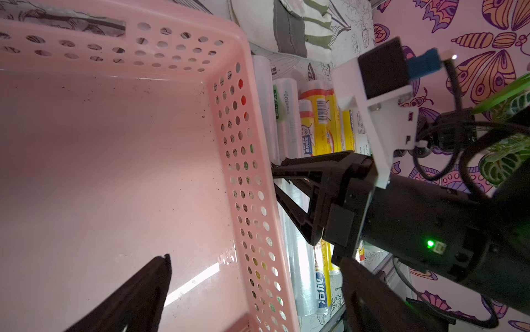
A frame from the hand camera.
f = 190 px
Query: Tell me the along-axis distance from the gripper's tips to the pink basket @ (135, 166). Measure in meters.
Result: 0.09 m
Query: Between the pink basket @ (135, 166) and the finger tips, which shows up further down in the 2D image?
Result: The finger tips
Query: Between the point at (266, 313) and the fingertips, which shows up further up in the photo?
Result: The fingertips
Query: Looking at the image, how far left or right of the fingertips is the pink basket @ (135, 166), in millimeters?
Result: Left by 115 mm
